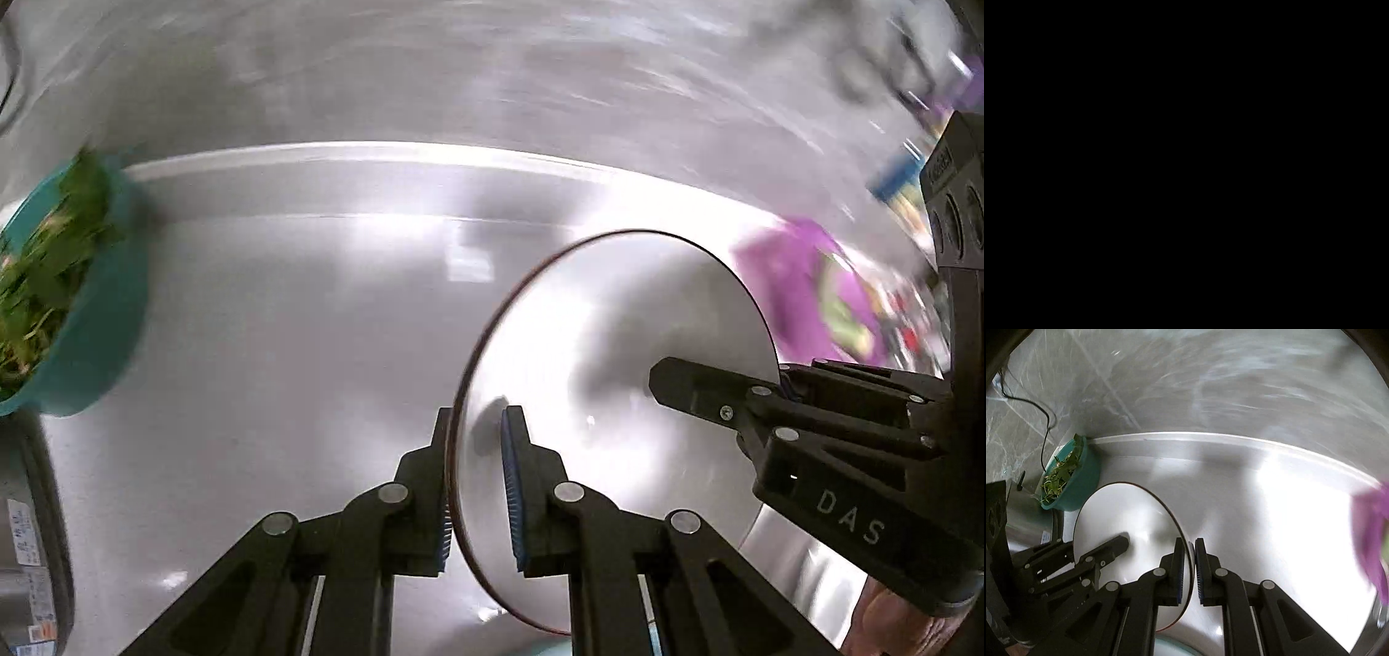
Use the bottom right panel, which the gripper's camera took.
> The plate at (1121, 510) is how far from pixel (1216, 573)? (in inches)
About 4.3 inches.
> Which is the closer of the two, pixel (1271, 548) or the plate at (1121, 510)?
The plate at (1121, 510).
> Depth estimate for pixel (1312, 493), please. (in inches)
About 7.8 inches.
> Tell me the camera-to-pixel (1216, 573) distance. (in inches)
About 2.9 inches.
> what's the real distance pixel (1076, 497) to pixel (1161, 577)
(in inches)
About 13.3 inches.
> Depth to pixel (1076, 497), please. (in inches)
About 11.4 inches.
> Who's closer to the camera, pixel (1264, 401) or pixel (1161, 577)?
Pixel (1161, 577).
